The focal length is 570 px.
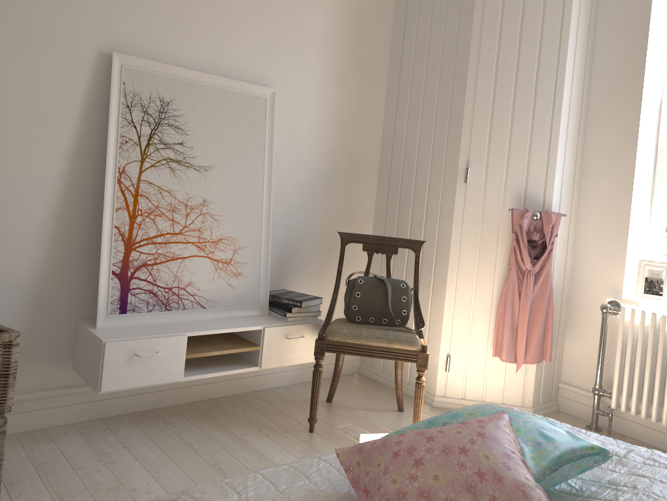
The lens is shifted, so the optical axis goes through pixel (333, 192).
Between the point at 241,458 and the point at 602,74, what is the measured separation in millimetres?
2710

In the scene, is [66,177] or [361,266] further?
[361,266]

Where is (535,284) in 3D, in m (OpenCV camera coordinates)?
(1.08, 0.49, 3.06)

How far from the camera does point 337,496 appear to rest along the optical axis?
1145 millimetres

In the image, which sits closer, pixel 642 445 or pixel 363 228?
pixel 642 445

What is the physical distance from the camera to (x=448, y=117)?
321 centimetres

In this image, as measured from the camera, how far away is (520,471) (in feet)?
3.37

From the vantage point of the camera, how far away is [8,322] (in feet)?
7.54

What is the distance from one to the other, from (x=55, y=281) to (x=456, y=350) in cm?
203

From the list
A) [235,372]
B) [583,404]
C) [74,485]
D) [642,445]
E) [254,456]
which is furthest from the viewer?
[583,404]

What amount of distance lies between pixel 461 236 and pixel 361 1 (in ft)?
4.89

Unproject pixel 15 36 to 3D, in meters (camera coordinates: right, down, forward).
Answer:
(-1.25, -0.61, 2.25)

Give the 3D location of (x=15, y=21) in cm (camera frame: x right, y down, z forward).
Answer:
(-124, -67, 225)

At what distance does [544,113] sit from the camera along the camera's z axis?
10.1 ft

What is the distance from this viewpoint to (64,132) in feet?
7.83

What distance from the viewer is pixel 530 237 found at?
121 inches

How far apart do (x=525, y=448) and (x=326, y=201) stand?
2.23 m

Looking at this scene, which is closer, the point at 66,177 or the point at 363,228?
the point at 66,177

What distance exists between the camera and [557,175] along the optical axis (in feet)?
10.2

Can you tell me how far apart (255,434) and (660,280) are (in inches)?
85.9

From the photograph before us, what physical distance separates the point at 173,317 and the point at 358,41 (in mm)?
1883

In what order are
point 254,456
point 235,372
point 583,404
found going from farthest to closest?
point 583,404 → point 235,372 → point 254,456

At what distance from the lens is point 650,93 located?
3111mm
